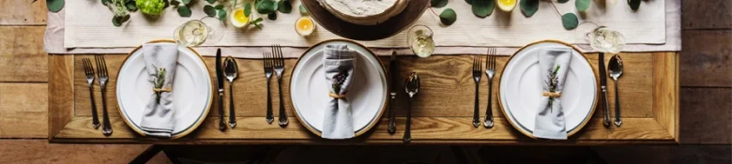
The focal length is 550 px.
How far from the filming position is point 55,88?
1.48m

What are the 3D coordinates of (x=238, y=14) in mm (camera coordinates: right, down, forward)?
(-336, -179, 1450)

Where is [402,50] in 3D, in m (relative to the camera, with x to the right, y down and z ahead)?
(0.09, -0.08, 1.43)

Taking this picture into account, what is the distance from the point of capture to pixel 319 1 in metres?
1.11

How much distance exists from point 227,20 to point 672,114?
3.88ft

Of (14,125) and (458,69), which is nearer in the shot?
(458,69)

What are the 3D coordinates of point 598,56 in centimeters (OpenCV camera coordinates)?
(60, -7, 142)

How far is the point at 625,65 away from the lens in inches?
55.4

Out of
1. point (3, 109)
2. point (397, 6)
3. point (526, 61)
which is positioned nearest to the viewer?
point (397, 6)

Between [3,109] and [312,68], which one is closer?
[312,68]

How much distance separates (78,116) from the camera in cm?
148

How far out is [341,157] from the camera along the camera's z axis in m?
2.06

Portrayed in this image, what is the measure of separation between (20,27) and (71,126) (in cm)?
84

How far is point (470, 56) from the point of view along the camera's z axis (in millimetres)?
1427

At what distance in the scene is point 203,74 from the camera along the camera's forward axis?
1444 mm

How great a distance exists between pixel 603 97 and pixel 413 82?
1.61 ft

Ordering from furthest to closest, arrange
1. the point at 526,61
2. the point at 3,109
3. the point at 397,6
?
the point at 3,109
the point at 526,61
the point at 397,6

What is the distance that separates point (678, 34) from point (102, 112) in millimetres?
1524

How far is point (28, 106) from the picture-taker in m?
2.09

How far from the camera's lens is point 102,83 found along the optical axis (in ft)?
4.82

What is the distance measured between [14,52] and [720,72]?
2.62 metres

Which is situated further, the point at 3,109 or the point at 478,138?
the point at 3,109

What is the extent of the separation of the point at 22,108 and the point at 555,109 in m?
1.92
